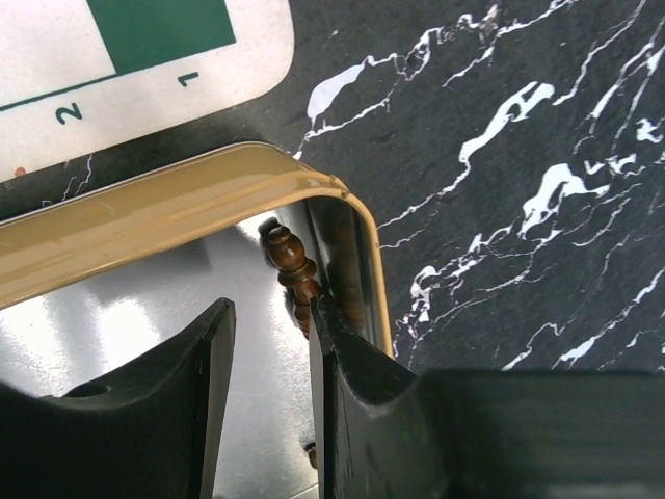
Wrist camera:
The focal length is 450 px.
The Euclidean distance from the gripper fingertips to the board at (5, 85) is 0.10 metres.
